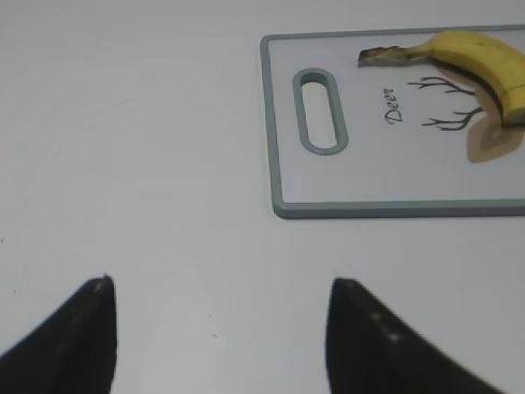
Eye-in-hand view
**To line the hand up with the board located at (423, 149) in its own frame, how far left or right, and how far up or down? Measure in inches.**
6.7 inches right / 2.3 inches down

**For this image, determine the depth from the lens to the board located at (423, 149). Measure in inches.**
17.1 inches

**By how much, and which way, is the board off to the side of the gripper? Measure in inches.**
6.7 inches right

